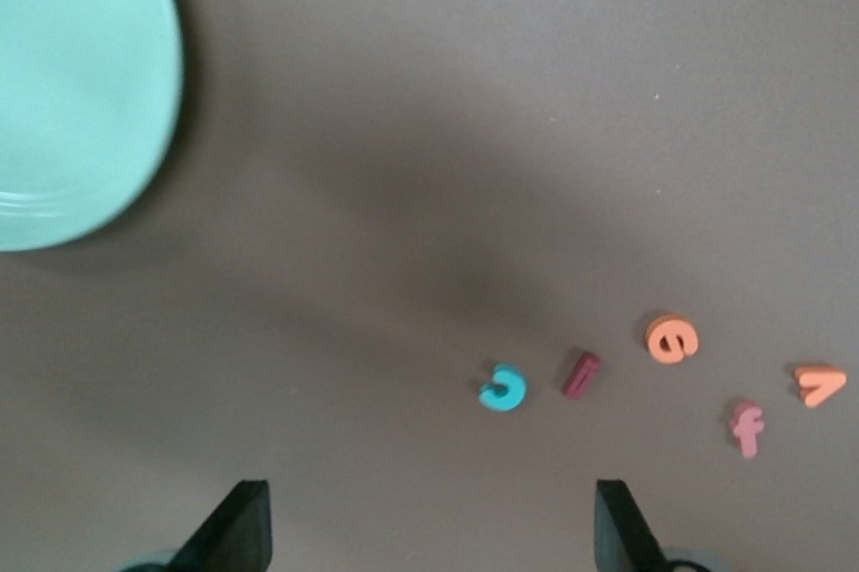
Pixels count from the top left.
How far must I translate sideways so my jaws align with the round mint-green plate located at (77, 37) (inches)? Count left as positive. +6.5
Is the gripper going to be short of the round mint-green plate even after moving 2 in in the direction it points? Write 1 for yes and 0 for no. 1
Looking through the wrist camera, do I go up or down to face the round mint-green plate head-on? up
